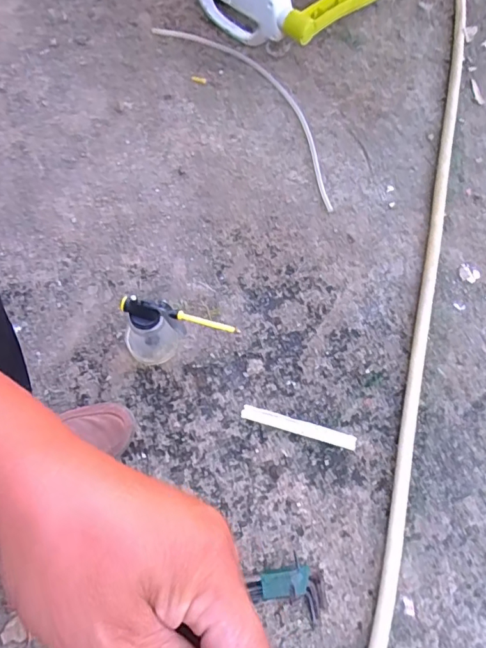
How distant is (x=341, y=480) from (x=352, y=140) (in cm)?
60.0

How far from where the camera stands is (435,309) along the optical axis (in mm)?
767

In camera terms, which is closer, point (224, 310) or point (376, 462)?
point (376, 462)

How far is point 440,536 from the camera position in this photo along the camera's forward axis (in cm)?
65.7

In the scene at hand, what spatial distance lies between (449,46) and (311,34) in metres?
0.285

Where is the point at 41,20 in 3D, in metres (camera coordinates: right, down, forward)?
(-0.462, -0.697, 1.090)

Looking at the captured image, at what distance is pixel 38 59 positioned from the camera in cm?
104.3

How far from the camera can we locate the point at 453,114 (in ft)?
2.874

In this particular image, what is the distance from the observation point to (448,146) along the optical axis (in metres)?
0.857

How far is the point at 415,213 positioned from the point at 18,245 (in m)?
0.707

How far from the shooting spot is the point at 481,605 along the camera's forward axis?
62.4 cm

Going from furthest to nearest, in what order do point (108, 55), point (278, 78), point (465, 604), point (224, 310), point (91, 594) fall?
1. point (108, 55)
2. point (278, 78)
3. point (224, 310)
4. point (465, 604)
5. point (91, 594)

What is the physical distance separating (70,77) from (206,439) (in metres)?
0.817

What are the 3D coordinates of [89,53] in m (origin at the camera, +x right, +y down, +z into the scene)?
(-0.331, -0.585, 1.028)

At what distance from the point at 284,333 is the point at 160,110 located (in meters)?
0.513

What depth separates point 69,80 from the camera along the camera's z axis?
100.4 cm

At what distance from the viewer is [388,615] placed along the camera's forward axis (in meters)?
0.613

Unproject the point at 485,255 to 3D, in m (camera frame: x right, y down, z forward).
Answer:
(0.406, -0.115, 0.797)

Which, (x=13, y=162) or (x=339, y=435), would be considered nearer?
(x=339, y=435)

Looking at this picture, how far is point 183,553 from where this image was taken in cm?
17.8

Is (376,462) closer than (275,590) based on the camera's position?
No

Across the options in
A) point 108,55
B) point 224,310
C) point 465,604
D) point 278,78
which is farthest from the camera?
point 108,55

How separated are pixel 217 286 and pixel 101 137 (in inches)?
16.12
